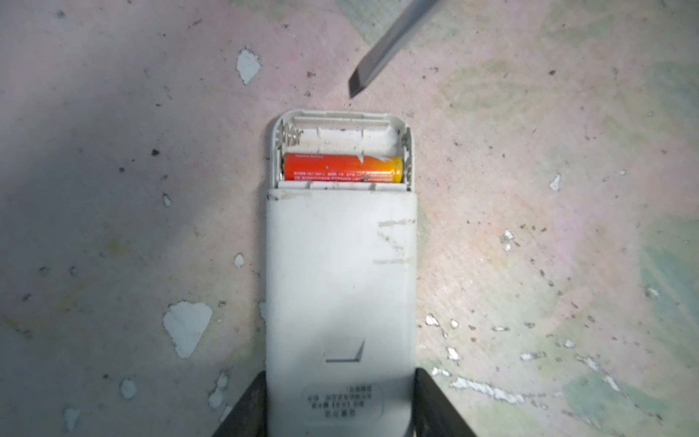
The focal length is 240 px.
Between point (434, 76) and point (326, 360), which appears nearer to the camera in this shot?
point (326, 360)

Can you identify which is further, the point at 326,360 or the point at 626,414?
the point at 626,414

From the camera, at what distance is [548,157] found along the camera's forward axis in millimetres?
105

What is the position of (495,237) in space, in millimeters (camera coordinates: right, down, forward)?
(66, -1, 104)

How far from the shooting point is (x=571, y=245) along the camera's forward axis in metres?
0.105

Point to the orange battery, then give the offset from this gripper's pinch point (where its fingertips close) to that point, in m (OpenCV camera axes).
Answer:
(343, 168), offset (0.002, -0.074, -0.007)

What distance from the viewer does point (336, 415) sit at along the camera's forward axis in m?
0.081

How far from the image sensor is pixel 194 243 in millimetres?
98

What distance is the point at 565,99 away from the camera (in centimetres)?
10.6

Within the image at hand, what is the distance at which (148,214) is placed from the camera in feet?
0.317

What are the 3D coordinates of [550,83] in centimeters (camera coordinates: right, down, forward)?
(9.1, -6.3, 10.6)

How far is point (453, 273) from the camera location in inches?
4.04

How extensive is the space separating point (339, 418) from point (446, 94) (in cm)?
12.3

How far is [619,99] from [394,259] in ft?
0.404

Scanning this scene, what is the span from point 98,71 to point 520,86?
0.566 feet

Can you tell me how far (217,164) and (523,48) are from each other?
0.451 feet

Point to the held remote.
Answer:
[339, 283]

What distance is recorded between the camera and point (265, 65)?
0.327ft
